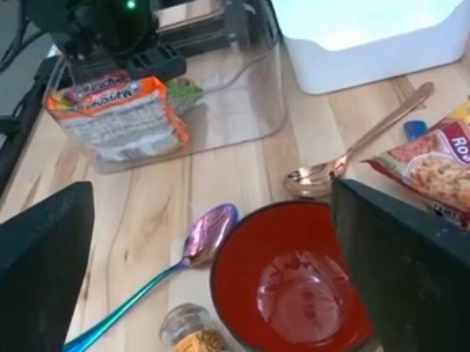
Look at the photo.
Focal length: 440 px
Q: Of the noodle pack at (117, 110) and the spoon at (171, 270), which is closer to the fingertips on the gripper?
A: spoon
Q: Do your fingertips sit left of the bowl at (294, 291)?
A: yes
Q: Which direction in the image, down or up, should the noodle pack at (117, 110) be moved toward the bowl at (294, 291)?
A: down
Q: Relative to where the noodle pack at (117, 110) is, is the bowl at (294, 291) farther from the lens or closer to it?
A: closer
